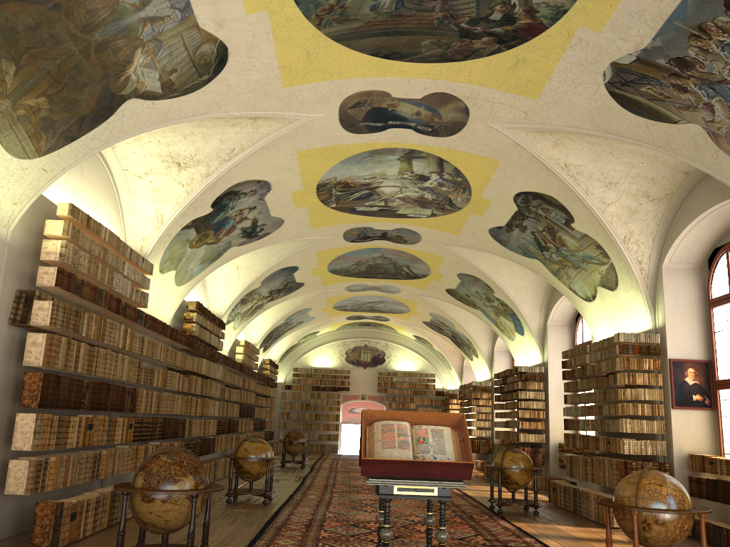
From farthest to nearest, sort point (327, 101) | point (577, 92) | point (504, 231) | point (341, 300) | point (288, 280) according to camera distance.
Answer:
point (341, 300) → point (288, 280) → point (504, 231) → point (327, 101) → point (577, 92)

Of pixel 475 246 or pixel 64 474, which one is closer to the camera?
pixel 64 474

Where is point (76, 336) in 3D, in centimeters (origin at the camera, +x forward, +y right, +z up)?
(999, -456, -80)

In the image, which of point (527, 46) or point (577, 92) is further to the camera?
point (577, 92)

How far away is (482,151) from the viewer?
12852mm

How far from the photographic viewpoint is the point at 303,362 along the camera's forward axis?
38195 mm

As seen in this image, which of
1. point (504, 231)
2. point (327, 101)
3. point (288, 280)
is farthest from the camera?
point (288, 280)

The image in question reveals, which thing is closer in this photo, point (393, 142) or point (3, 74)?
point (3, 74)

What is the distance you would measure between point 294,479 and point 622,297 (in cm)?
1120

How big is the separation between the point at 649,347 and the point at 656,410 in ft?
4.16

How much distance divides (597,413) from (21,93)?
12.3 metres

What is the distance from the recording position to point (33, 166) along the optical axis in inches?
335

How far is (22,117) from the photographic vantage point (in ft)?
25.5

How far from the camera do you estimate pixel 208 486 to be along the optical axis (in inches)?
300

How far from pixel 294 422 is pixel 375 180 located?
24.3m

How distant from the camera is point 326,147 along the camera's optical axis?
1307cm

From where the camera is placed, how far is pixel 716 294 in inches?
503

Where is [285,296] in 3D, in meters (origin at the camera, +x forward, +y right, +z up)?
(25.07, -3.15, -0.42)

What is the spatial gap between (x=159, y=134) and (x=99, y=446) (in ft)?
20.1

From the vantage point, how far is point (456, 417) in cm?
762

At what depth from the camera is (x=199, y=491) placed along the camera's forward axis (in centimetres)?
718

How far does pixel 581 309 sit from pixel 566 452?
521 cm

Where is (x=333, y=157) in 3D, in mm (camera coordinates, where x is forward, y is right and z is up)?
(13619, -668, 2769)
